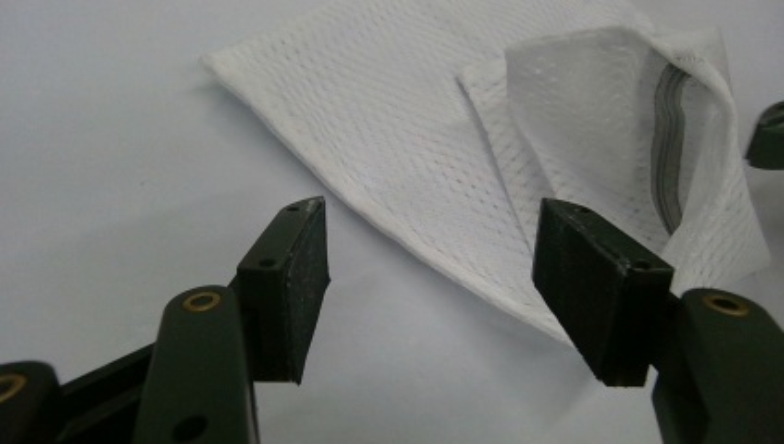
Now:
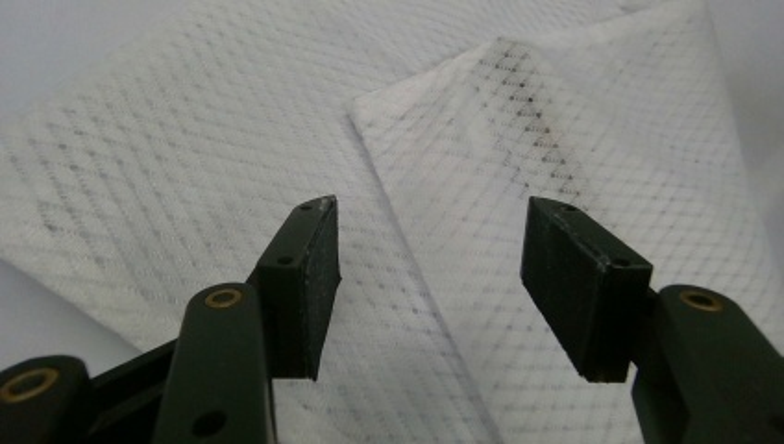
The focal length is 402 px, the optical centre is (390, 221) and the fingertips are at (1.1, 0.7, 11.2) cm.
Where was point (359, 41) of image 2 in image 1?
[461, 28]
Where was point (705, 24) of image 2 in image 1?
[719, 51]
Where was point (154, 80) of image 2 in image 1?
[323, 38]
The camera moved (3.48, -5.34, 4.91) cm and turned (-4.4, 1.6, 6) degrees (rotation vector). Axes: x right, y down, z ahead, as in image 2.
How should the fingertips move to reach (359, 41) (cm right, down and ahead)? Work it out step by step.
In image 1: (461, 28)
Lens distortion: small
Without the rotation = (461, 28) rotated by (4.4, -1.6, -6) degrees = (429, -17)
Disparity in x = 429 - 359 = 70 px
Pixels from centre = 429 - 390 = 39 px
Depth = (focal length * move right - pixels from centre * move ahead) / disparity = (402 * 3.48 - 39 * 4.91) / 70 = (1398.96 - 191.49) / 70 = 1207.47 / 70 = 17.2 cm
Right of the camera = (x - centre x) * depth / focal length = (359 - 390) * 17.2 / 402 = -1.3 cm
Down from the camera = (y - centre y) * depth / focal length = (41 - 221) * 17.2 / 402 = -7.7 cm
From the fingertips = (right, down, depth) - fingertips = (-1.3, -7.7, 17.2) - (1.1, 0.7, 11.2) = (-2.4, -8.4, 6.0) cm
Would the fingertips close on that exact spot? no
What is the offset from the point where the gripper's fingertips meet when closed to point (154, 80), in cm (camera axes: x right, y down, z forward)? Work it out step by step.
In image 1: (323, 38)
Lens distortion: small
Without the rotation = (323, 38) rotated by (4.4, -1.6, -6) degrees = (287, 7)
Disparity in x = 287 - 154 = 133 px
Pixels from centre = 287 - 390 = -103 px
Depth = (focal length * move right - pixels from centre * move ahead) / disparity = (402 * 3.48 - (-103) * 4.91) / 133 = (1398.96 - (-505.73)) / 133 = 1904.69 / 133 = 14.3 cm
Right of the camera = (x - centre x) * depth / focal length = (154 - 390) * 14.3 / 402 = -8.4 cm
Down from the camera = (y - centre y) * depth / focal length = (80 - 221) * 14.3 / 402 = -5.0 cm
From the fingertips = (right, down, depth) - fingertips = (-8.4, -5.0, 14.3) - (1.1, 0.7, 11.2) = (-9.5, -5.7, 3.1) cm
Would the fingertips close on that exact spot? no
